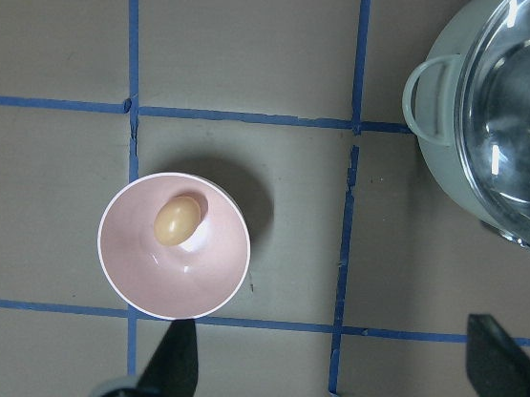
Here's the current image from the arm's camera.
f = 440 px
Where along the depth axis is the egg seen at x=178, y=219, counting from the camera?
0.455 m

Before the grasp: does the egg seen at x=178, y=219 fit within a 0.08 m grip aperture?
yes

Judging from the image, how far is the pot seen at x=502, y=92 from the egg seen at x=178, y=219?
0.344 m

